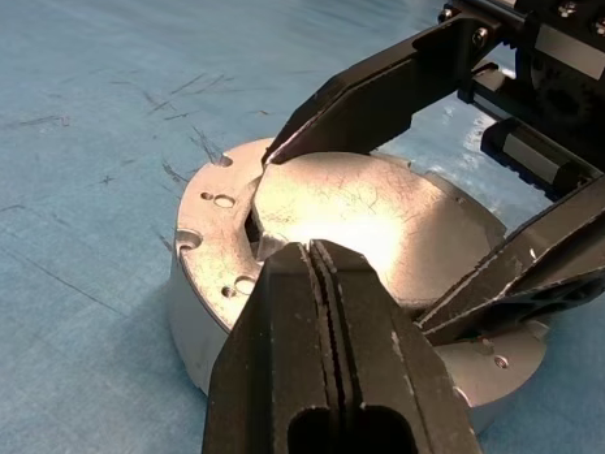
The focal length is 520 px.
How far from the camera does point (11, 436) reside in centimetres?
10.0

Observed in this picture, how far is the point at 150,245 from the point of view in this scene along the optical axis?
0.159 m

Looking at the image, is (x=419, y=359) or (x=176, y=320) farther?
(x=176, y=320)

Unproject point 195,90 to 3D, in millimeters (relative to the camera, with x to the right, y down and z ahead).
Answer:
(-57, -73, 269)

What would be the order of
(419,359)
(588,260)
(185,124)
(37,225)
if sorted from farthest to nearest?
(185,124) → (37,225) → (588,260) → (419,359)

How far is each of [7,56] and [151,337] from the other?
194mm

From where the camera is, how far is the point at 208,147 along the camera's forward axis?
222 mm

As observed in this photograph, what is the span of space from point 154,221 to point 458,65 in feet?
0.351

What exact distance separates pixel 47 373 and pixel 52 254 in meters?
0.042

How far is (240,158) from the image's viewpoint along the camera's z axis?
0.142m

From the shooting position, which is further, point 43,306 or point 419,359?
point 43,306

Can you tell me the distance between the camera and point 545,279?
101 millimetres

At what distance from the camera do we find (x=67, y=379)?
0.374 feet

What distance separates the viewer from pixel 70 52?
0.267 metres

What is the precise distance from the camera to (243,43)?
36.1 cm

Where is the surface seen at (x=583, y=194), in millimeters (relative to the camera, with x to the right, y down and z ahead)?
(58, -7, 110)

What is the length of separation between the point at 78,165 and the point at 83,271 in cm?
5.9

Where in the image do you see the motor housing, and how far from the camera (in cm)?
(199,325), 10.7 cm
